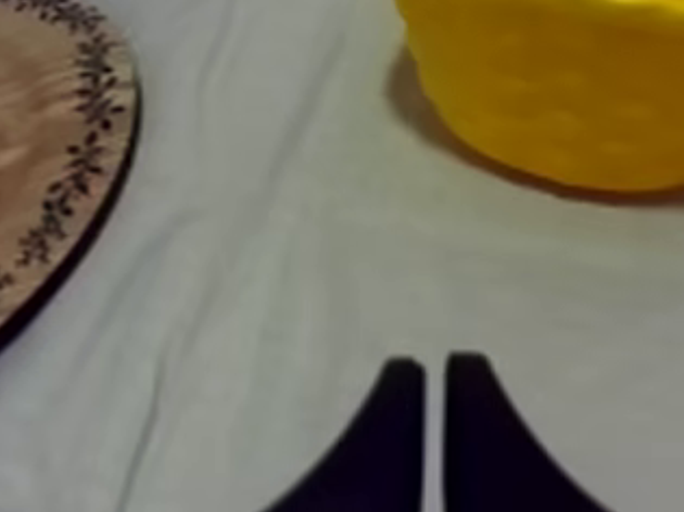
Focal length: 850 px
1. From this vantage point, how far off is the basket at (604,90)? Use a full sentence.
As far as I can tell, the basket at (604,90) is 288 millimeters from the camera.
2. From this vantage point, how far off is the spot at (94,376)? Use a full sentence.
As far as I can tell, the spot at (94,376) is 305 millimeters from the camera.
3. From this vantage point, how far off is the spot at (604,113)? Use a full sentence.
As far as I can tell, the spot at (604,113) is 298 millimeters from the camera.
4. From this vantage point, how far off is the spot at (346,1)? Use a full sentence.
As far as I can tell, the spot at (346,1) is 441 millimeters from the camera.
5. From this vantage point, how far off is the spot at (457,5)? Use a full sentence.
As far as I can tell, the spot at (457,5) is 285 millimeters from the camera.
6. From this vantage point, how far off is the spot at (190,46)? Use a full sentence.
As far as I can tell, the spot at (190,46) is 425 millimeters from the camera.
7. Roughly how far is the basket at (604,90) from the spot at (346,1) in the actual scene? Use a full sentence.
The spot at (346,1) lies at a distance from the basket at (604,90) of about 195 millimeters.
